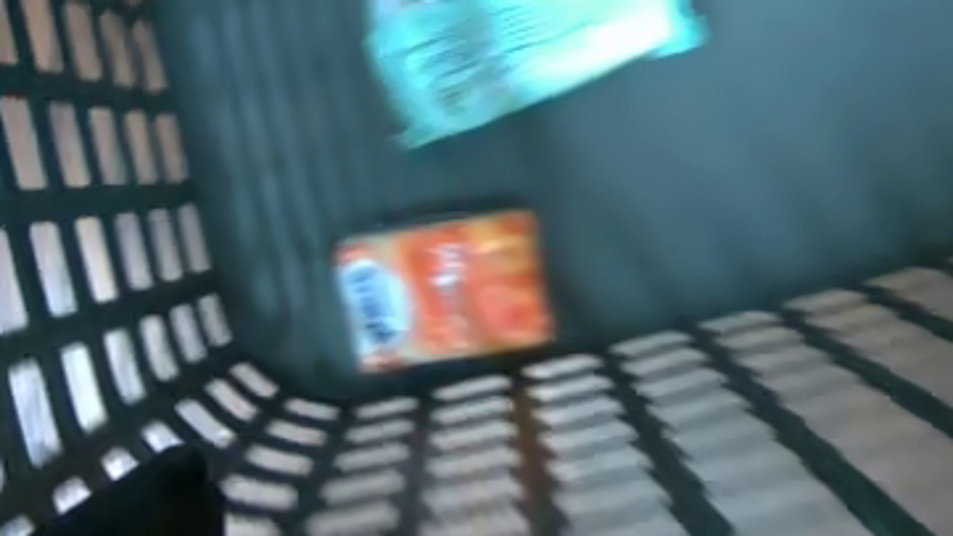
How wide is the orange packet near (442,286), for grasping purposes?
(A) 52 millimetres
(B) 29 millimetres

A

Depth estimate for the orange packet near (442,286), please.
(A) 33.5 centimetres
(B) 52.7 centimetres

A

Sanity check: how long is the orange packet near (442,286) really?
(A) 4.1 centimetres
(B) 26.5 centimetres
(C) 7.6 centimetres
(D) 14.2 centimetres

C

